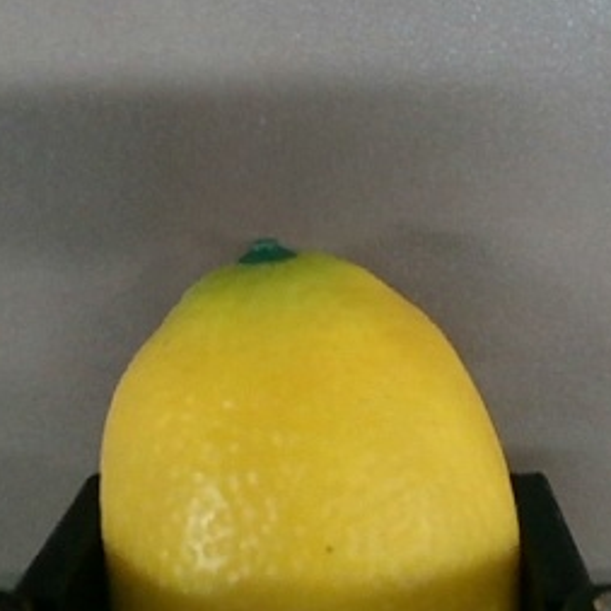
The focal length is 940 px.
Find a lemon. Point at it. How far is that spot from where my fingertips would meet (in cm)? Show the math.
Where the fingertips would meet: pixel (318, 513), depth ≈ 16.4 cm
Lemon: pixel (312, 532), depth ≈ 10.9 cm
Ahead = object depth - fingertip depth = 10.9 - 16.4 = -5.5 cm
Right of the fingertips ≈ 0.3 cm
Down from the fingertips ≈ -1.8 cm
Distance = √(ahead² + right² + down²) = √((-5.5)² + 0.3² + (-1.8)²) = 5.8 cm
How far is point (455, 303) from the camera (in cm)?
16.9
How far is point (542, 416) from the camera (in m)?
0.172
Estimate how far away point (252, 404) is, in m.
0.117
